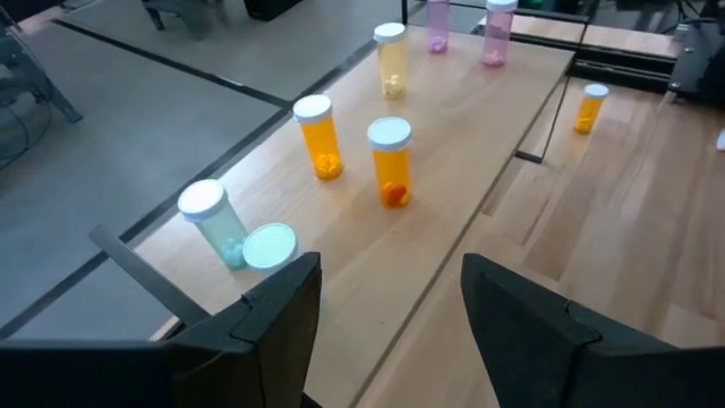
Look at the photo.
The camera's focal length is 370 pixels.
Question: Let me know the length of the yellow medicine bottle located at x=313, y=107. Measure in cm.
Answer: About 6 cm

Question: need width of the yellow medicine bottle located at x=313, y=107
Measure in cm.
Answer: About 2 cm

